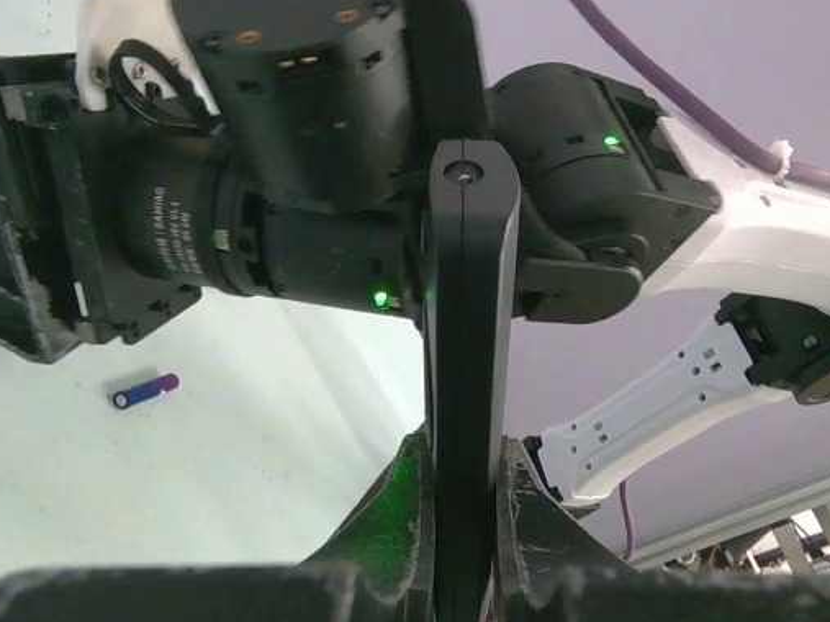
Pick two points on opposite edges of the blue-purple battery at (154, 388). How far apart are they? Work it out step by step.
Physical size ~ 4.1 cm
Endpoints: (114, 403), (179, 379)
Apparent size = sqrt((179 - 114)**2 + (403 - 379)**2) = 69 px
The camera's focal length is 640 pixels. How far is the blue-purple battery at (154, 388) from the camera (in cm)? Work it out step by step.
Distance from the camera = focal length * physical size / apparent size = 640 * 4.1 / 69 = 38.0 cm
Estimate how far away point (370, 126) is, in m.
0.16
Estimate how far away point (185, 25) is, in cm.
13.8
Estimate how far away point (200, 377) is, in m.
0.41
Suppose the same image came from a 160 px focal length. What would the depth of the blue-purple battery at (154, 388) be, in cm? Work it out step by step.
Distance from the camera = focal length * physical size / apparent size = 160 * 4.1 / 69 = 9.5 cm
